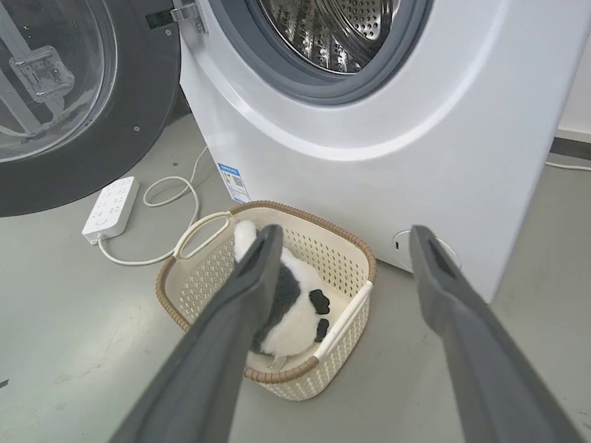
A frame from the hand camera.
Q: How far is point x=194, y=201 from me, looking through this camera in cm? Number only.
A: 90.6
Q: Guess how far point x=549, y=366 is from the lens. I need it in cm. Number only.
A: 41.6
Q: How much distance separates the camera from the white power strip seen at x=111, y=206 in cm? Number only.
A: 92.4
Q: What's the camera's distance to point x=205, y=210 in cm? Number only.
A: 86.7
